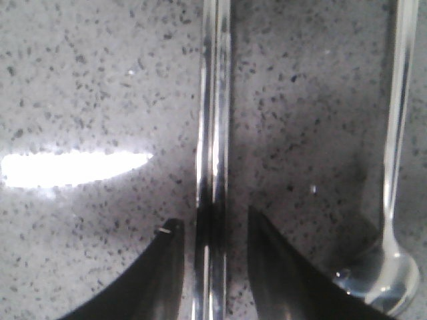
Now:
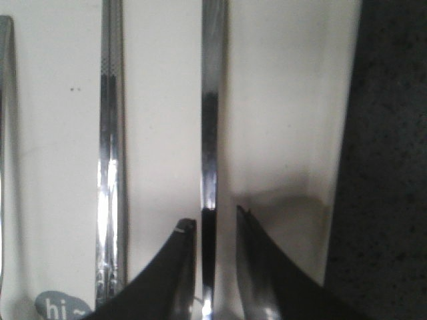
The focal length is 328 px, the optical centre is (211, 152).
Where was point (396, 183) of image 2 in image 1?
out of view
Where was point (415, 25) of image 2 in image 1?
out of view
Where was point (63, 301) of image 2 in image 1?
out of view
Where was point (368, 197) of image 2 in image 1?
out of view
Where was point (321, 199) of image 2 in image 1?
out of view
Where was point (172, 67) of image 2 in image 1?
out of view
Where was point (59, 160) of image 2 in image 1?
out of view
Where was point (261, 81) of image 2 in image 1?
out of view
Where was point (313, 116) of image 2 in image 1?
out of view
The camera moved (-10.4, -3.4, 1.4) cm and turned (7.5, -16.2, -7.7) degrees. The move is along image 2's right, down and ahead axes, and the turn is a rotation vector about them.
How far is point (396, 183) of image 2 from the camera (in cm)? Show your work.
In image 1: out of view, so can't triangulate
Estimated depth ≈ 12.1 cm
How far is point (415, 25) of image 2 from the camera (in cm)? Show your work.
In image 1: out of view, so can't triangulate
Estimated depth ≈ 11.7 cm
